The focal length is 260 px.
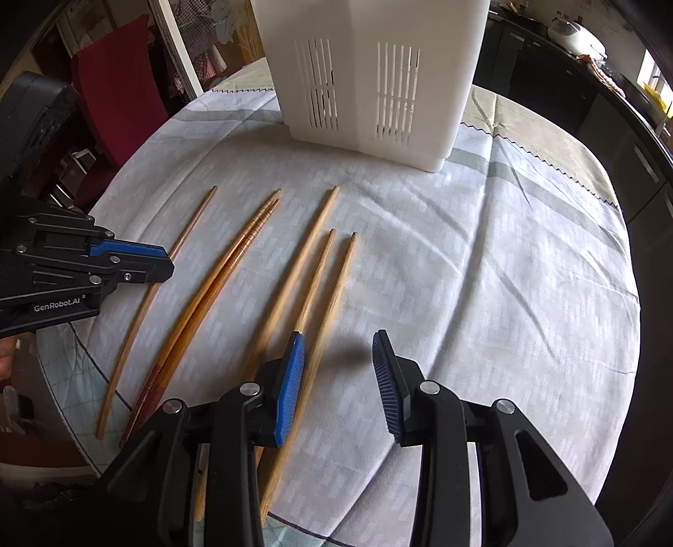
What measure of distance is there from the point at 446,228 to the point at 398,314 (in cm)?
6.7

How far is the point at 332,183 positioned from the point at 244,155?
0.299 feet

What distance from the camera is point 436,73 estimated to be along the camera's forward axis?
10.0 centimetres

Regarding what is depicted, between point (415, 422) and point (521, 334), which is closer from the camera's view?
point (415, 422)

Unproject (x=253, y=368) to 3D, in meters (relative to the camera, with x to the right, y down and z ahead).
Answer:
(-0.043, 0.049, 0.129)

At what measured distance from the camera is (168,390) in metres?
0.127

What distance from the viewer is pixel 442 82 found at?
10.4 centimetres

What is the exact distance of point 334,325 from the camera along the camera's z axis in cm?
13.7

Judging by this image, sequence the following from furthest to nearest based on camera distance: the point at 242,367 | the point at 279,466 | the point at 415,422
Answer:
the point at 242,367
the point at 279,466
the point at 415,422

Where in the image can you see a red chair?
(122, 84)

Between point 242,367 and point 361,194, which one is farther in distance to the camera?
point 361,194

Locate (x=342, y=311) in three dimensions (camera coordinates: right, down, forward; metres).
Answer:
(0.004, 0.018, 0.140)

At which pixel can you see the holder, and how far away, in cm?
(370, 76), 12.0 cm

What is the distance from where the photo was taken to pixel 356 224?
0.161m

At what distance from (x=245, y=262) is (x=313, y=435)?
0.109 meters

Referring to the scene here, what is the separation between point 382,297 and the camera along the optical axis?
141 mm

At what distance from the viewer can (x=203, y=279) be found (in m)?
0.155

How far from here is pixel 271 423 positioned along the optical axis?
0.064 m

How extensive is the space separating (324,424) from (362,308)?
0.066 m
